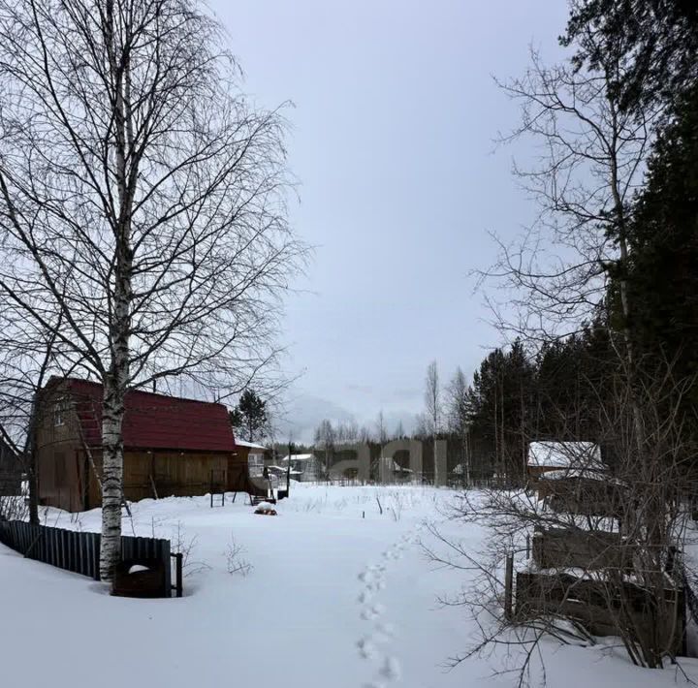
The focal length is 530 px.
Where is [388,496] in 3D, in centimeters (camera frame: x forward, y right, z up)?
(2698, 201, -783)

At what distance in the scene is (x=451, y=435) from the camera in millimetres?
44719

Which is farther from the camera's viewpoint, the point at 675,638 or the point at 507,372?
the point at 507,372

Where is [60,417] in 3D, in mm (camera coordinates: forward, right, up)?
(8539, -4683, -1188)

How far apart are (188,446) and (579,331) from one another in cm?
1811

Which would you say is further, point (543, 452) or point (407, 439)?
point (407, 439)

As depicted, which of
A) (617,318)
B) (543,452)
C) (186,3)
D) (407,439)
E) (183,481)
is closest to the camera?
(543,452)

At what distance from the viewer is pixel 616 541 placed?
4500mm

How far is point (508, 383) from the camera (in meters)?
27.5

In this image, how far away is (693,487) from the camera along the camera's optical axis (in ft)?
15.5

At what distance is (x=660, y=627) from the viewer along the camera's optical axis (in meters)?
4.55

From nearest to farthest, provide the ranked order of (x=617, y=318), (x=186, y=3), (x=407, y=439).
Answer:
(x=186, y=3)
(x=617, y=318)
(x=407, y=439)

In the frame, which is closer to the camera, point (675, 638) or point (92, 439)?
point (675, 638)

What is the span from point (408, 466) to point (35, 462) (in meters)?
49.3

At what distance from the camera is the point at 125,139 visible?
6.76 m

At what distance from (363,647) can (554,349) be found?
264 inches

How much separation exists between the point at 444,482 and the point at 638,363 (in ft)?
112

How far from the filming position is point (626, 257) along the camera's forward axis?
820cm

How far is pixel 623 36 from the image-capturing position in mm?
7078

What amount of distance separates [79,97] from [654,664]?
8.40 metres

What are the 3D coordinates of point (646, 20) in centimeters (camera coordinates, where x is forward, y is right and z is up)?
(664, 375, 408)

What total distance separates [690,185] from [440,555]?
7.52 m

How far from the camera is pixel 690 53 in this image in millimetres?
6398
